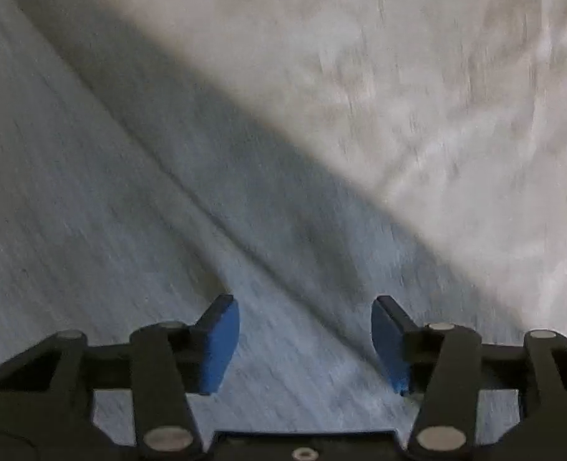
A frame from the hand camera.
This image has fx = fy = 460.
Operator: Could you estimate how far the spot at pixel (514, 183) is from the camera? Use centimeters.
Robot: 18.3
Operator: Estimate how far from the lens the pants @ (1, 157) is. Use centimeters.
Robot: 17.6
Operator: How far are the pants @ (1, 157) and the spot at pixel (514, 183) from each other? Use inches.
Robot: 8.9
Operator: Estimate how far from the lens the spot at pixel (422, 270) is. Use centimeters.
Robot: 16.5
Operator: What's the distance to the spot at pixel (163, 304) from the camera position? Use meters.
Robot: 0.161
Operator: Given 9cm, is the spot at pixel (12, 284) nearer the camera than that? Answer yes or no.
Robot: no
